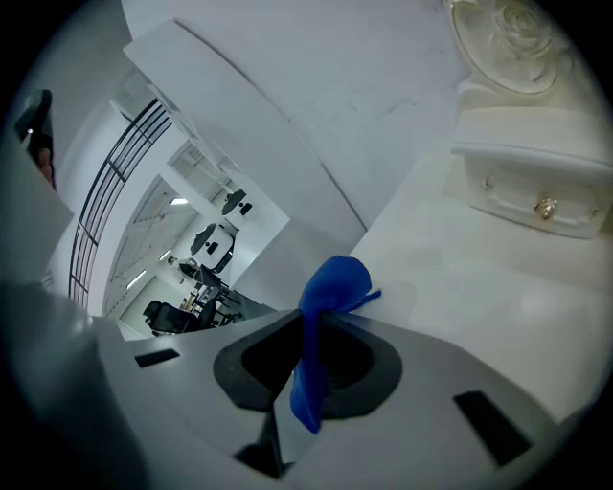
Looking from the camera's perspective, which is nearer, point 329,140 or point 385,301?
point 385,301

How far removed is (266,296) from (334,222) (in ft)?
1.42

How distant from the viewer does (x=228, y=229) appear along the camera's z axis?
204.3 cm

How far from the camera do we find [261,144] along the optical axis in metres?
0.42

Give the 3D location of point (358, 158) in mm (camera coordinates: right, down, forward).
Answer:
(146, -250, 388)

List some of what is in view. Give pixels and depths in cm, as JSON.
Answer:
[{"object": "blue cloth", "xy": [333, 284], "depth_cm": 10.7}]

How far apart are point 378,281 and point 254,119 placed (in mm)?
588

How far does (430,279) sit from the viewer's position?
0.12 meters

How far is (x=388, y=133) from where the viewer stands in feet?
0.84

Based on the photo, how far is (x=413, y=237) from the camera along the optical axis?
0.17 metres

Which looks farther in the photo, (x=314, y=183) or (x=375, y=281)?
(x=314, y=183)

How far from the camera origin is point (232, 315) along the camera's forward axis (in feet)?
6.01

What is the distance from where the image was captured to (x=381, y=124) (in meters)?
0.25

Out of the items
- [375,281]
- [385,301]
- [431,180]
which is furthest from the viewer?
[431,180]

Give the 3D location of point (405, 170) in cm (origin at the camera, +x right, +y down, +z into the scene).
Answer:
(24.0, -17.8, 30.4)

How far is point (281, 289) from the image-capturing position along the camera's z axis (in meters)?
0.60

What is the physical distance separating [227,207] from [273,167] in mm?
1480

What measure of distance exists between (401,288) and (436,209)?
0.418 ft
